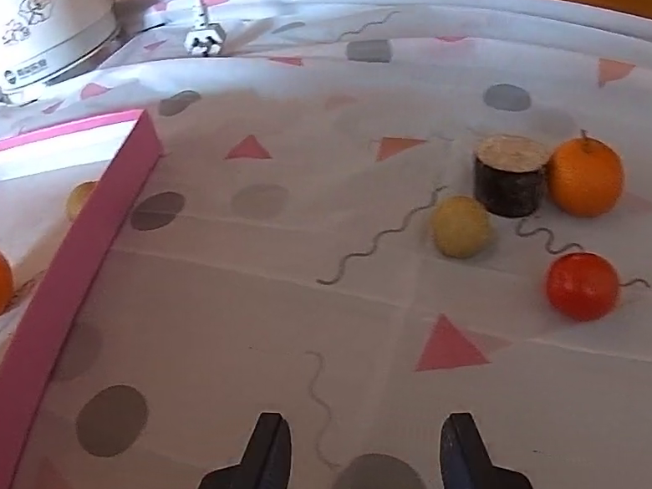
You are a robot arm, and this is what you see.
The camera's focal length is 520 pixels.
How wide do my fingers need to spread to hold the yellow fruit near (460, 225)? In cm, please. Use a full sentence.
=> The yellow fruit near (460, 225) measures 2.6 cm across.
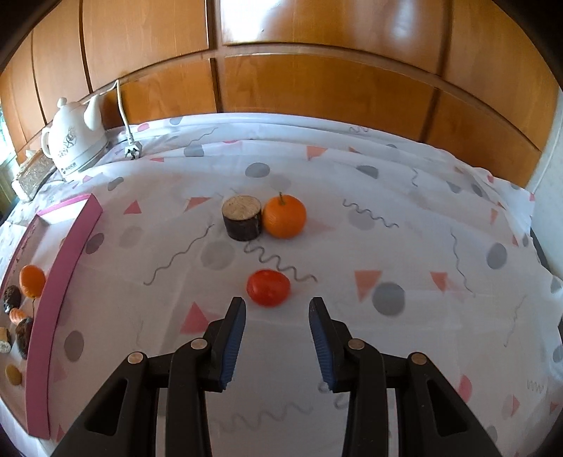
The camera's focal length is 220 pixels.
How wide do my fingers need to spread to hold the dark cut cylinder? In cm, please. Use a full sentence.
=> The dark cut cylinder measures 3.3 cm across.
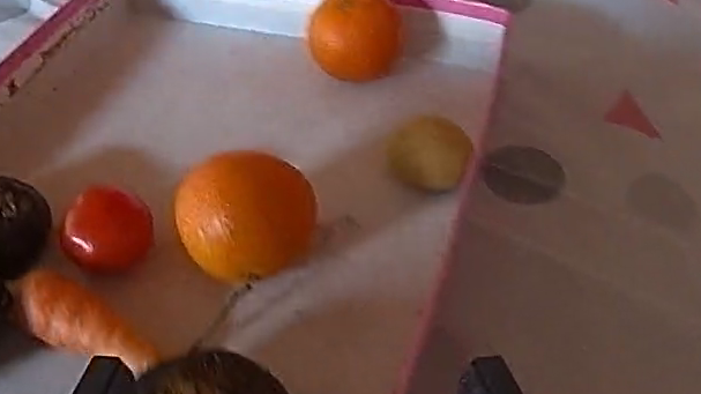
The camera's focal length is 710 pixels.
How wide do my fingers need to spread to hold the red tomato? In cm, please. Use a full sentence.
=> The red tomato measures 2.9 cm across.
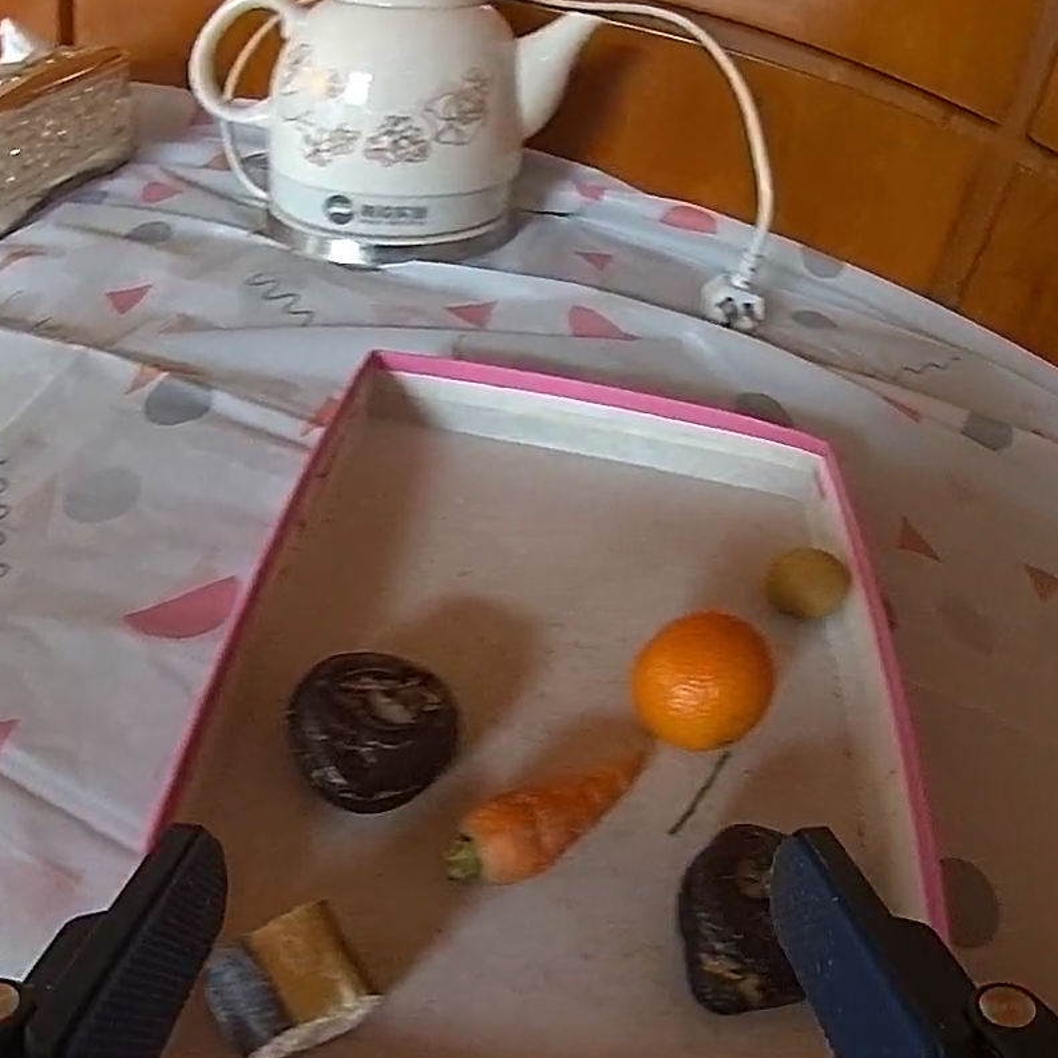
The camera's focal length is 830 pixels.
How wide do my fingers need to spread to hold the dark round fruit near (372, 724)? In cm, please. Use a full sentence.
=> The dark round fruit near (372, 724) measures 4.3 cm across.
